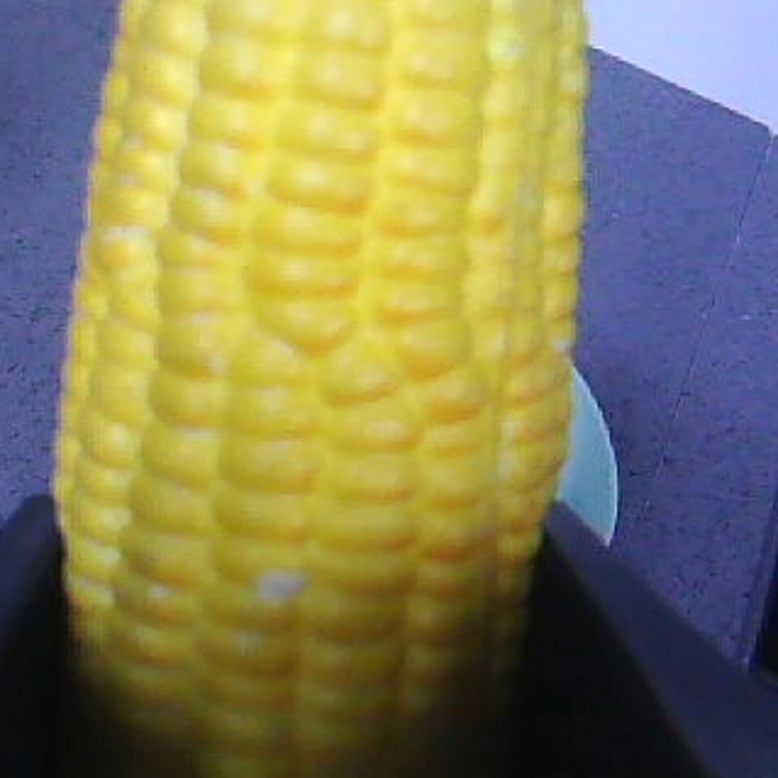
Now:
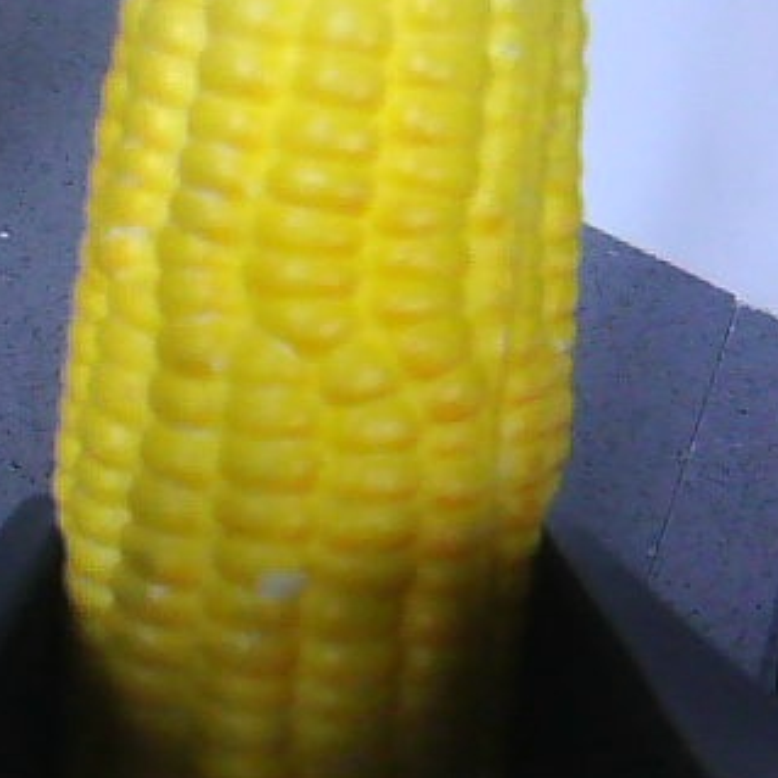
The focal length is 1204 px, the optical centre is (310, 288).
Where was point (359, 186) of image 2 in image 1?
moved
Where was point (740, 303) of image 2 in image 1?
[774, 133]
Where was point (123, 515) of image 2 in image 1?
moved
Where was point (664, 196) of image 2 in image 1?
[710, 37]
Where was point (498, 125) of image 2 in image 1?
moved
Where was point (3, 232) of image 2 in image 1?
hidden
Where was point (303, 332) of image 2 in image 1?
moved
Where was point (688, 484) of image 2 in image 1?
[734, 267]
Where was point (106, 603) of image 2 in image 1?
moved
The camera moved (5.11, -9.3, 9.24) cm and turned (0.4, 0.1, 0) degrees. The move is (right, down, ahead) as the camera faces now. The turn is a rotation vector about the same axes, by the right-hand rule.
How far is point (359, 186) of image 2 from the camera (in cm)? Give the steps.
Match in image 1: it moved, so can't triangulate
Estimated depth ≈ 9.3 cm
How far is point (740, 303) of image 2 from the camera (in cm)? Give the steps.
Match in image 1: (774, 133)
Lens distortion: small
Without the rotation = (774, 133) rotated by (-0.4, -0.1, 0) degrees = (771, 142)
Shift in y = 142 - 303 = -161 px
Pixels from centre = 142 - 288 = -146 px
Depth = (focal length · move down - pixels from centre · move ahead) / shift = (1204 · (-9.3) - (-146) · 9.24) / (-161) = (-11197.2 - (-1349.04)) / (-161) = -9848.16 / (-161) = 61.2 cm
